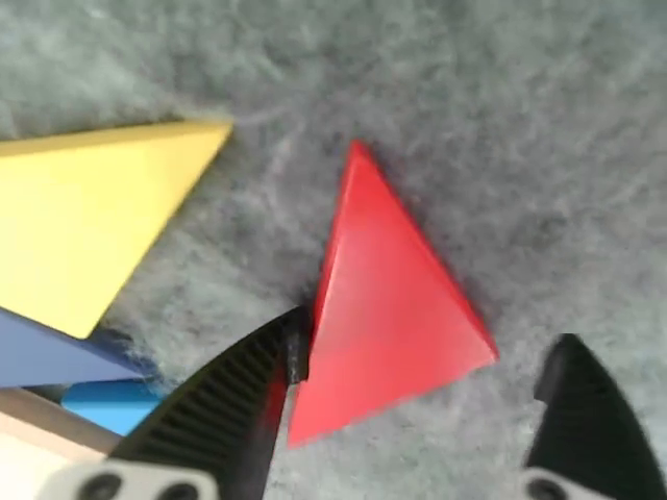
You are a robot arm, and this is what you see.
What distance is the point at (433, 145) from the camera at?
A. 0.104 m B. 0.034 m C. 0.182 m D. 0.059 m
A.
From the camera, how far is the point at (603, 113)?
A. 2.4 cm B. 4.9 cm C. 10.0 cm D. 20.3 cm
C.
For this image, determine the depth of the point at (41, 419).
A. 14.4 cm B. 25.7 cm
A.
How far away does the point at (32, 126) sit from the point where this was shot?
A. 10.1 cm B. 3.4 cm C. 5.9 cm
A.
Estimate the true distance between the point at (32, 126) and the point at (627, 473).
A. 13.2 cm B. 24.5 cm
A.
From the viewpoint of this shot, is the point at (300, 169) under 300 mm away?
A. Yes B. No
A.
